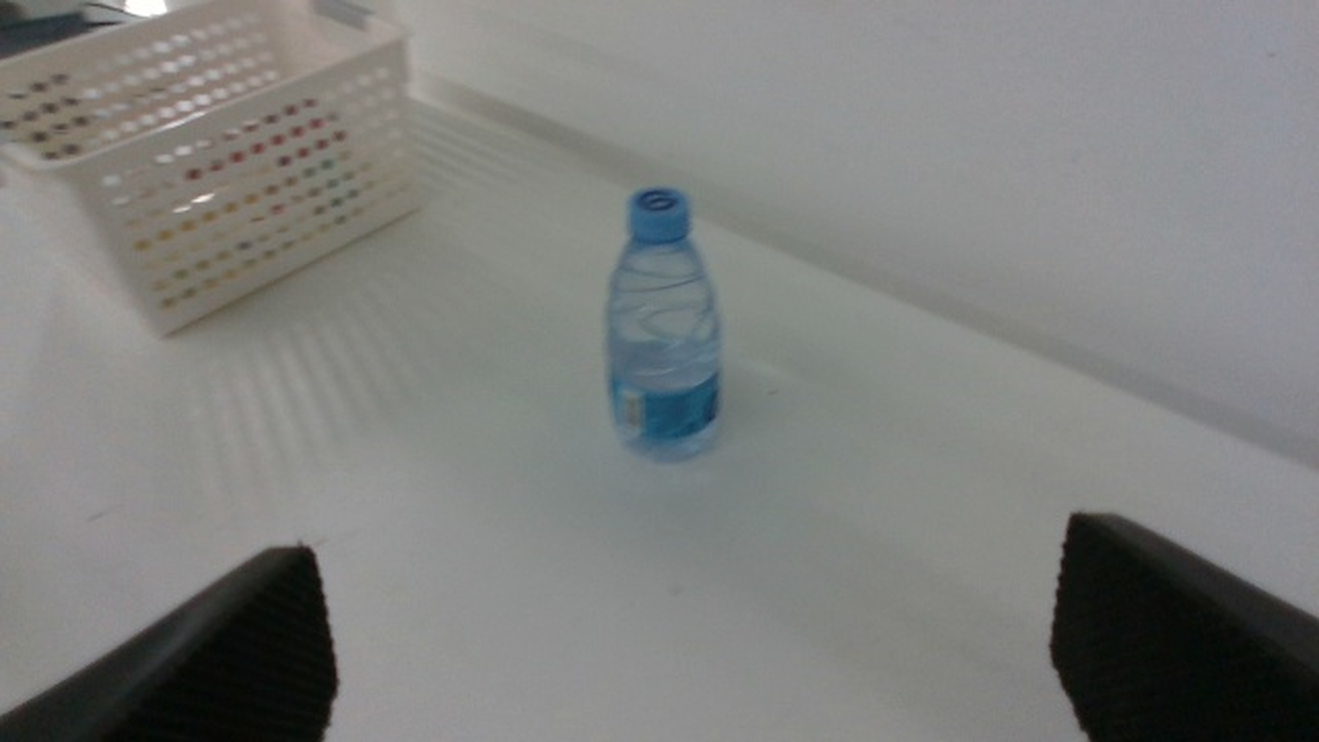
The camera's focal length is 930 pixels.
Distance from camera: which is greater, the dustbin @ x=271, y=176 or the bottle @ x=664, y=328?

The dustbin.

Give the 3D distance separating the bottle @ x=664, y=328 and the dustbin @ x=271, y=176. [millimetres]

333 mm.

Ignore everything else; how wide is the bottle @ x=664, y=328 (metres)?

0.063 m.

